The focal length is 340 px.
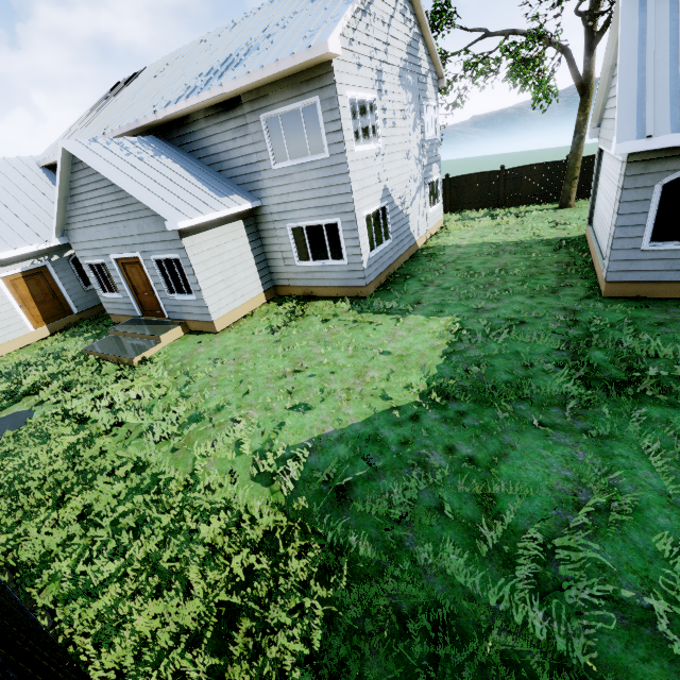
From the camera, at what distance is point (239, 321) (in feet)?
36.8

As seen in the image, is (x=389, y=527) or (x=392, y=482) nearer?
(x=389, y=527)

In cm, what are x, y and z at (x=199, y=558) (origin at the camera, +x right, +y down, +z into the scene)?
(-178, 276, 430)

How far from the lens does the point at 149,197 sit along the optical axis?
8.90m

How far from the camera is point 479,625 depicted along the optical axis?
11.0 feet

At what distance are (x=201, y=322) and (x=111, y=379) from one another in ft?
9.44

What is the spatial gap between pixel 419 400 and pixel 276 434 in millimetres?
2596

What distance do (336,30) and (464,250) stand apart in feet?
28.1

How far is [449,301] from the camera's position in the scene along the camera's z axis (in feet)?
30.7

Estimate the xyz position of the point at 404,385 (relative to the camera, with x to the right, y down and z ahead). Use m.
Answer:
(1.24, 0.87, 6.58)

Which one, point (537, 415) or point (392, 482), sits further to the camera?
point (537, 415)

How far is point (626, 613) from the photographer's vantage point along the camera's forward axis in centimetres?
322

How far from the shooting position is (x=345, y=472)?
5.09 metres

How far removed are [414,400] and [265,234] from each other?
8.20m

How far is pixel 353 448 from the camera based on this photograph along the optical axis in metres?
5.36

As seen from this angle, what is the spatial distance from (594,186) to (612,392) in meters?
9.62

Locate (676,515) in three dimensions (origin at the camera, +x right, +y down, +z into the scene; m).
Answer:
(3.68, 1.92, 3.72)

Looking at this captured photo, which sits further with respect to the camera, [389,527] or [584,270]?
[584,270]

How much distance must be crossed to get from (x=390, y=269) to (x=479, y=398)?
7563mm

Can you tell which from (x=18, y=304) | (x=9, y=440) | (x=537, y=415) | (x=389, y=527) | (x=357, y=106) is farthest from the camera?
(x=18, y=304)

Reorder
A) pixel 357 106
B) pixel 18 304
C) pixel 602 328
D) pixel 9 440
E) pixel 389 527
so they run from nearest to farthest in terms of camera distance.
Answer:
pixel 389 527 → pixel 602 328 → pixel 9 440 → pixel 357 106 → pixel 18 304

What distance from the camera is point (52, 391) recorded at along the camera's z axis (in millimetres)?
9375

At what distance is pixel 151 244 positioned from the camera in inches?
392
